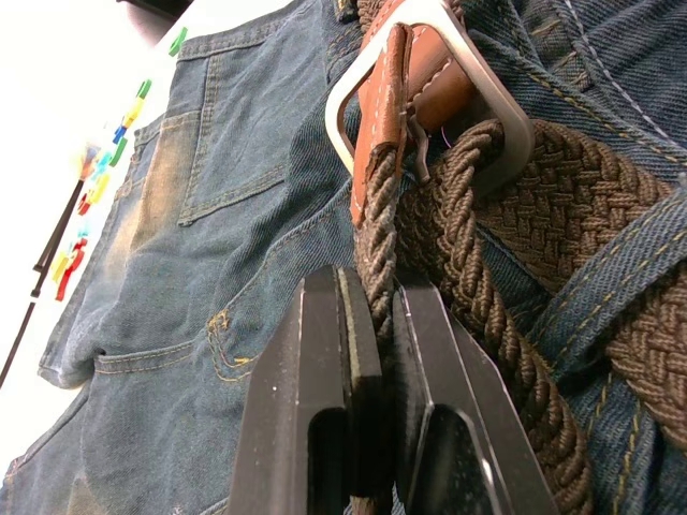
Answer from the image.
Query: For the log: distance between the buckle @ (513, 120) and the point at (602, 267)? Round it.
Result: A straight line from the buckle @ (513, 120) to the point at (602, 267) would be 4 centimetres long.
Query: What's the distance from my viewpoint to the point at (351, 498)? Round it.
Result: Seen from the camera, the point at (351, 498) lies at a depth of 7 centimetres.
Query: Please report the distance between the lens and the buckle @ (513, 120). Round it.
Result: From the lens, the buckle @ (513, 120) is about 9 centimetres away.
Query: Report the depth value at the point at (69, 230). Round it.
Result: Measured from the camera, the point at (69, 230) is 64 centimetres away.
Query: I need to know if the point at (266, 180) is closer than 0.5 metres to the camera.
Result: yep
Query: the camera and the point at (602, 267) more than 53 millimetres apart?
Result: yep
